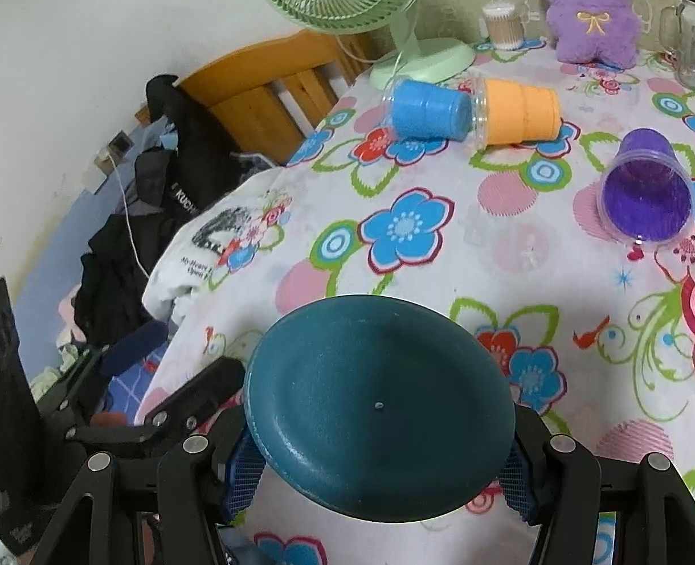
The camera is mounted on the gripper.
How far off is the point at [160, 339] from whoever took this picture (mm)? Number only.

226

Measure the straight-line distance from the point at [473, 151] to the point at [564, 411]. I need it in mm. Number only.

258

If you stretched a string from the point at [164, 182] straight to the point at [158, 127], how long would it be (mm)? Number only.

259

What's the range from the camera to the point at [564, 411] (mm)? Number only.

168

dist the point at [160, 339] to the point at [114, 432] (mm)? Number only.

118

In terms of distance to the camera, which is greater: the point at [114, 432] or the point at [669, 333]?

point at [669, 333]

